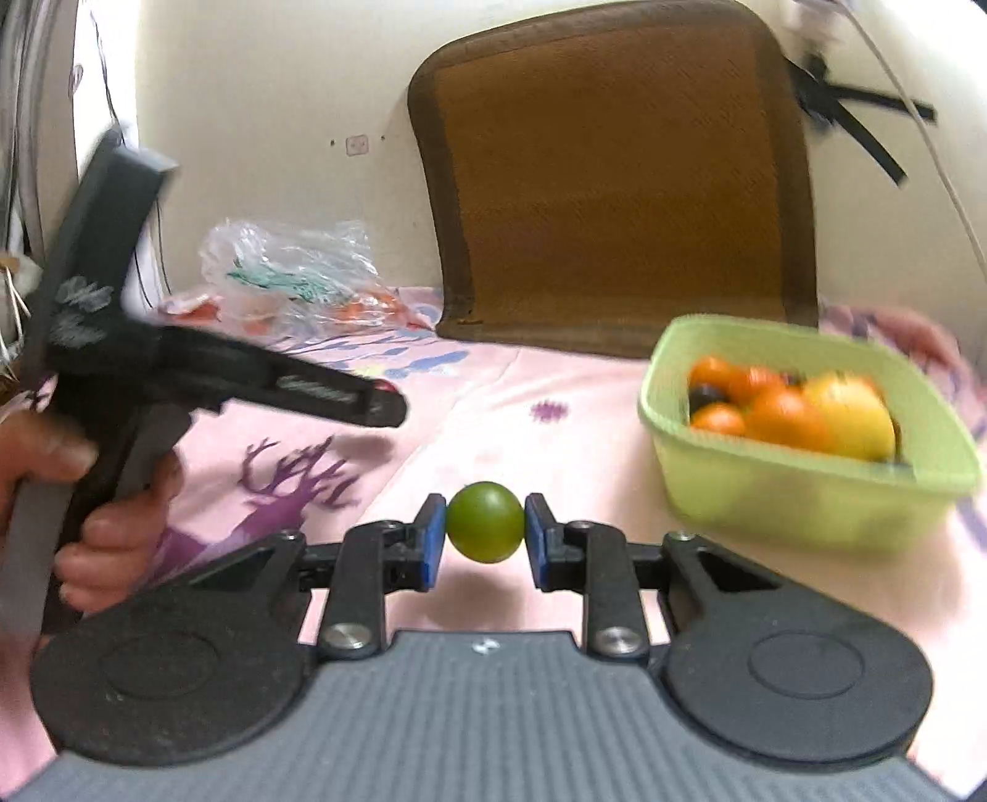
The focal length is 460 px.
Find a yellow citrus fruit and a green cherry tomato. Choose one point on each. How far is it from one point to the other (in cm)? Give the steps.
Yellow citrus fruit: pixel (855, 415), depth ≈ 15.4 cm
Green cherry tomato: pixel (486, 522), depth ≈ 13.6 cm
Gap in the image plane ≈ 16.7 cm
Depth gap = 15.4 - 13.6 = 1.8 cm
Total distance = √(gap in the image plane² + depth gap²) = √(16.7² + 1.8²) = 16.8 cm
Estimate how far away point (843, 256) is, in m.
0.332
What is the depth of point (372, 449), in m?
0.268
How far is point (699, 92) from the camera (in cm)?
31.6
